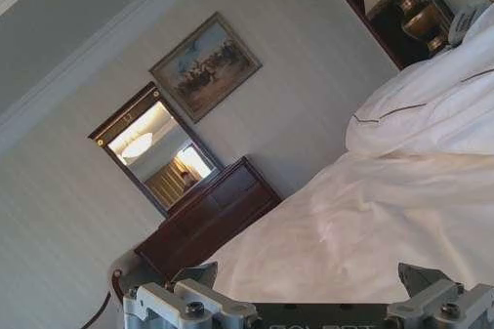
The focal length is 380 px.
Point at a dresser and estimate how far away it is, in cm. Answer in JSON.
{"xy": [207, 219], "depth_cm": 303.2}
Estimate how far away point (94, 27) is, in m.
3.108
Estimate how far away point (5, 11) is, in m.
2.307
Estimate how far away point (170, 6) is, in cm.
329.7
